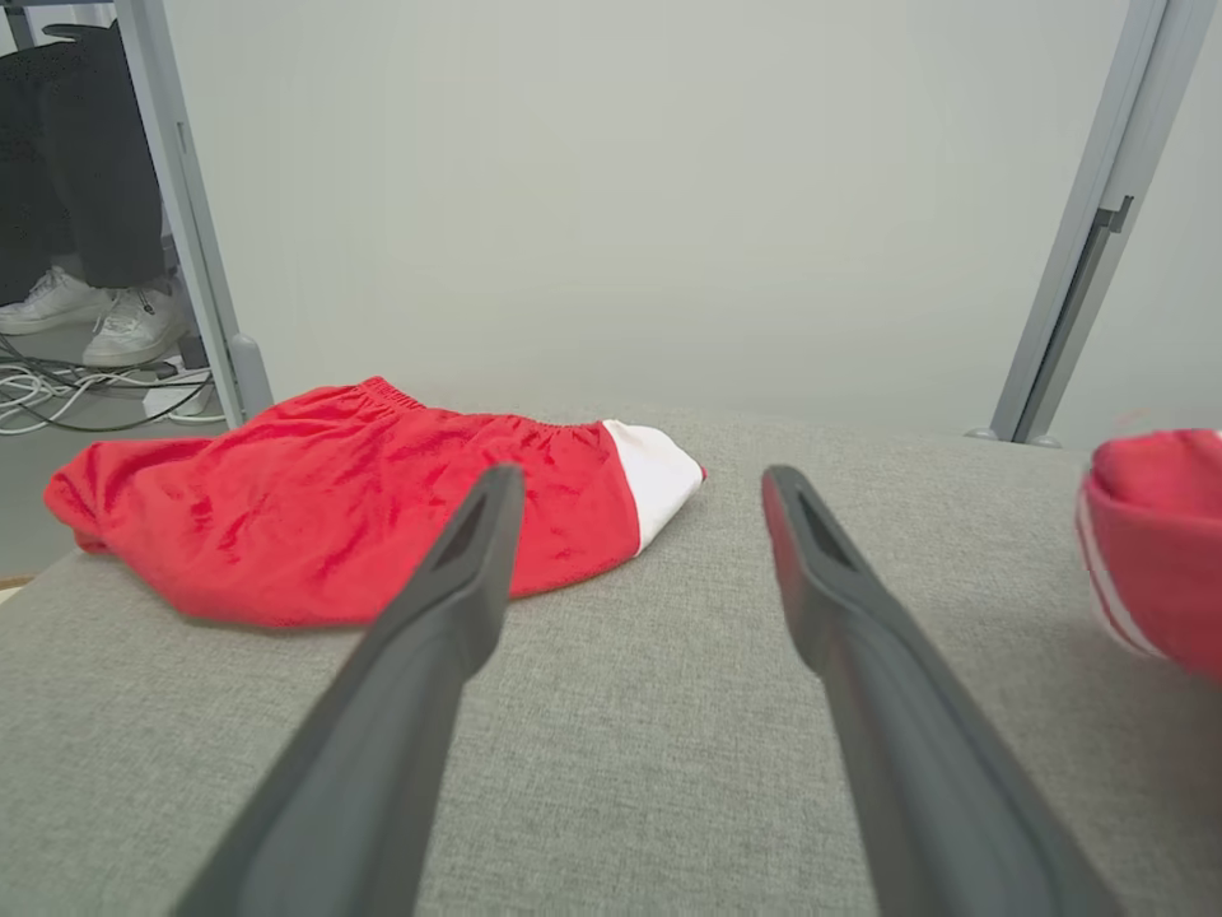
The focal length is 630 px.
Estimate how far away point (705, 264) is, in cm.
67.7
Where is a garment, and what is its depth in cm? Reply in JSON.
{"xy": [274, 520], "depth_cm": 27.1}
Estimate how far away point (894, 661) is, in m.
0.066
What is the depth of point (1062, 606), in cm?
27.0
